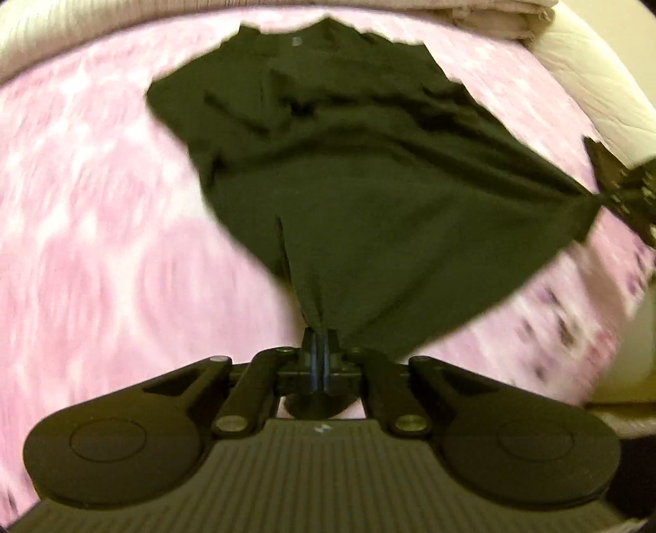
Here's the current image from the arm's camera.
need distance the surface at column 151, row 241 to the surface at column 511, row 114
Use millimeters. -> ~609 millimeters
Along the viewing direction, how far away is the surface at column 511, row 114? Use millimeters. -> ~444 millimeters
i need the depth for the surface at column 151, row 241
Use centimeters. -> ~24.2 centimeters
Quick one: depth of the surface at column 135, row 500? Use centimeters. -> ~3.4 centimeters
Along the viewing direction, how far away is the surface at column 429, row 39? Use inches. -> ~18.3 inches
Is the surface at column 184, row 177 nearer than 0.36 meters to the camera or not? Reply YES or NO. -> YES
